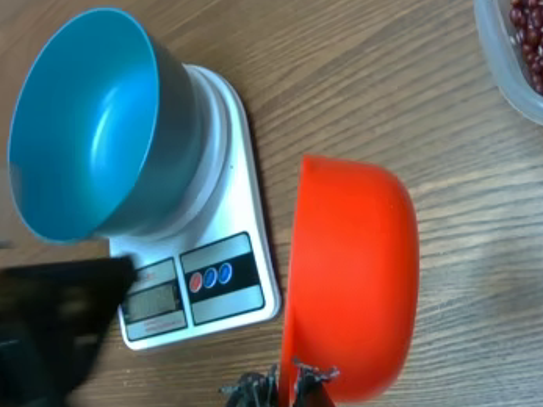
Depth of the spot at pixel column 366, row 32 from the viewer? about 36 centimeters
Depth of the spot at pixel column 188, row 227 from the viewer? about 39 centimeters
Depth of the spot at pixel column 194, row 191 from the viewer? about 37 centimeters
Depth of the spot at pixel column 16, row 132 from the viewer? about 40 centimeters
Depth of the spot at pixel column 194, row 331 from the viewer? about 38 centimeters
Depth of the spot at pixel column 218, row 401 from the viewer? about 37 centimeters
